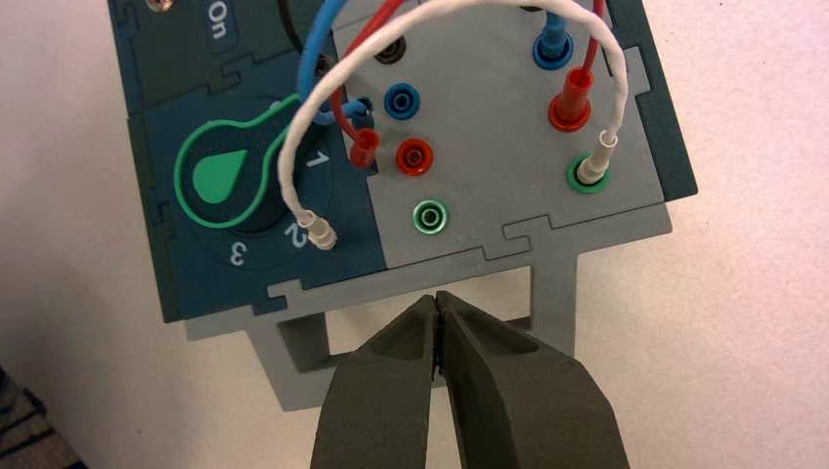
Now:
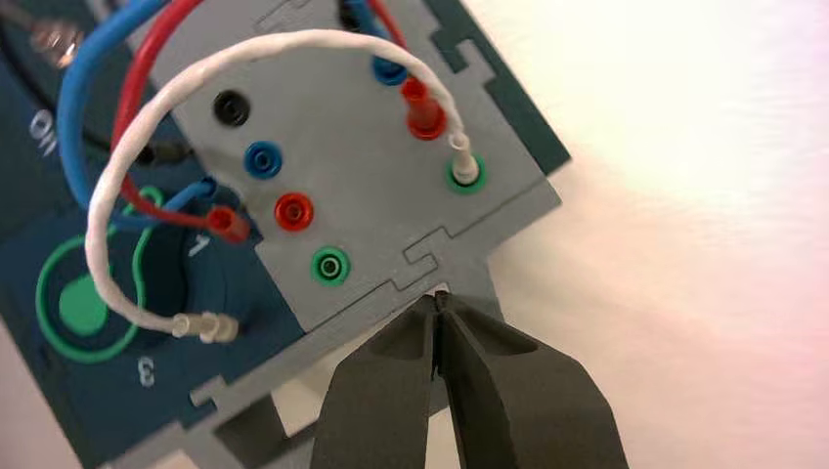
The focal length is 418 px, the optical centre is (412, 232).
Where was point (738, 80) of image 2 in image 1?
out of view
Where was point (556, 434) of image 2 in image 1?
on the gripper
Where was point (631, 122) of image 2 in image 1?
out of view
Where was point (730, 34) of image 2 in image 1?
out of view
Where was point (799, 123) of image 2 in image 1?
out of view
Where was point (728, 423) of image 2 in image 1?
out of view
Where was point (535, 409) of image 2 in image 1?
on the gripper
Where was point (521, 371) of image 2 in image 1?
on the gripper
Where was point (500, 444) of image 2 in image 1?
on the gripper
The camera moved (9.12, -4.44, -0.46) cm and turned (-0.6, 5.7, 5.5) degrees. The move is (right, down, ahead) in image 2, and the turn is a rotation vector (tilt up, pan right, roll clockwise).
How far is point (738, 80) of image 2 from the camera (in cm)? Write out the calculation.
Match in image 1: out of view, so can't triangulate
Depth by eye: about 20.3 cm
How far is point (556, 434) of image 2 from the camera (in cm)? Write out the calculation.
Match in image 1: it moves with the camera, so can't triangulate
Depth by eye: about 7.0 cm
